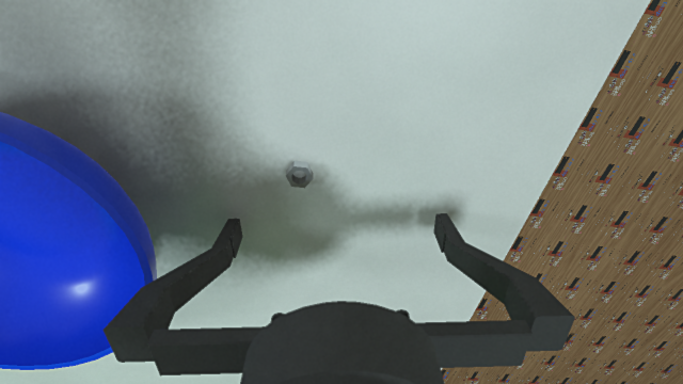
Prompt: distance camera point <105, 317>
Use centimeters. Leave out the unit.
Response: 17.2

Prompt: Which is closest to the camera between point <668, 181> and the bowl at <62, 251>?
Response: bowl at <62, 251>

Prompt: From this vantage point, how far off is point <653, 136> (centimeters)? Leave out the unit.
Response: 110.7

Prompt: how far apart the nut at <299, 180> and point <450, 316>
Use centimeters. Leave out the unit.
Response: 12.3

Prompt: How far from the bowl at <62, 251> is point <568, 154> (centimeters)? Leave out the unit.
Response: 123.5

